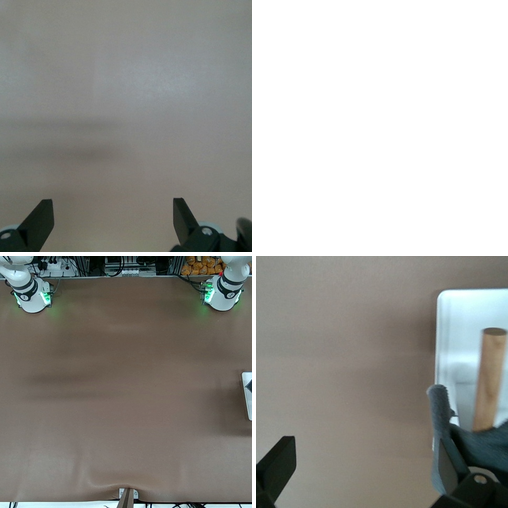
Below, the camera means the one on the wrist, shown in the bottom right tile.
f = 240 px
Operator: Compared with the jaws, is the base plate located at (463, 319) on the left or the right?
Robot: right
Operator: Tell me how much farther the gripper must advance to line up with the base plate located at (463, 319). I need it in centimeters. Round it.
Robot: 11
